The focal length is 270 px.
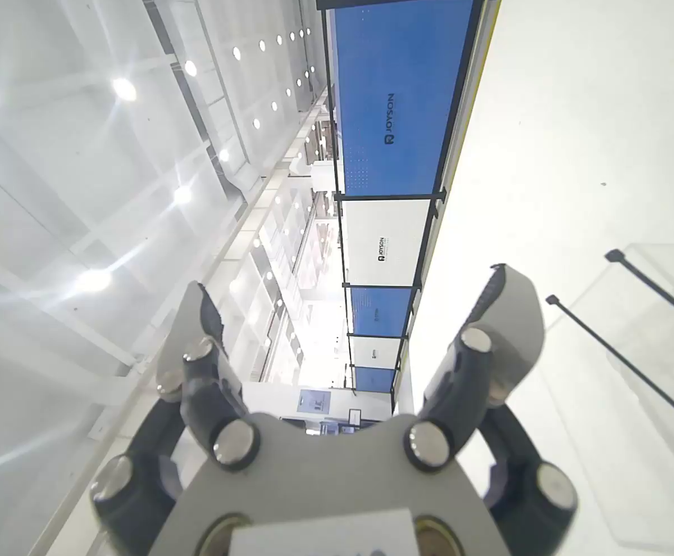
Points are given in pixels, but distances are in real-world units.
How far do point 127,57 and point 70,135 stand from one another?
1.56 m

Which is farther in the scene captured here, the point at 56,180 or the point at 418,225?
the point at 56,180

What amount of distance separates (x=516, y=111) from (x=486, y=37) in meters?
2.08

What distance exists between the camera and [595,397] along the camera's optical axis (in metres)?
0.17

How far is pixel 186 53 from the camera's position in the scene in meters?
4.64

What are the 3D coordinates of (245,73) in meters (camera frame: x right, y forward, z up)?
(-2.270, 6.191, 5.198)

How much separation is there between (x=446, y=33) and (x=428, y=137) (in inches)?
25.24

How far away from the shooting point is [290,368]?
7.51m

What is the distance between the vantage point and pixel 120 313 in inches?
193.61

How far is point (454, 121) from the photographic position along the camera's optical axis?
197.1cm

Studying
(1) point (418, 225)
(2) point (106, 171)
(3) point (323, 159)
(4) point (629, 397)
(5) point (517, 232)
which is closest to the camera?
(4) point (629, 397)

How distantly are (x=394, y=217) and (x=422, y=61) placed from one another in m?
1.27

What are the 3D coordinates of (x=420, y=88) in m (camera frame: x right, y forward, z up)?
(0.639, 1.839, 1.434)

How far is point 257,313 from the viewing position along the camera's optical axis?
7.77 metres

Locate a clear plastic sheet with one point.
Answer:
[650, 435]

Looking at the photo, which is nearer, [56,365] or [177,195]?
[56,365]

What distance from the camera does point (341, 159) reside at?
228.3 cm

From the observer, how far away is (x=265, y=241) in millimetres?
7658
